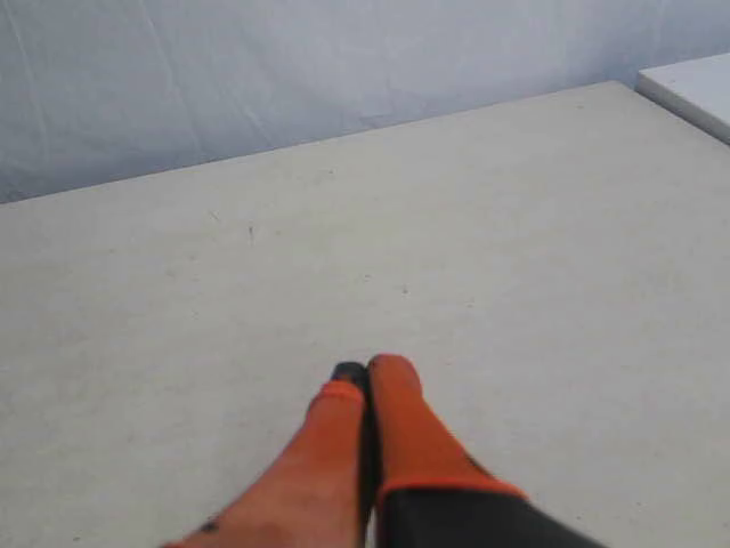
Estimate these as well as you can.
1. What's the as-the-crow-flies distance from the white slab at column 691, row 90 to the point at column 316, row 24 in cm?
Around 39.6cm
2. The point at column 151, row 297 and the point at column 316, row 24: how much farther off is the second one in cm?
Around 14.3cm
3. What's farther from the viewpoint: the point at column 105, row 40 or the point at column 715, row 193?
The point at column 105, row 40
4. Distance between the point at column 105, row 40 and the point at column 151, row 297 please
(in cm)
Around 29.0cm
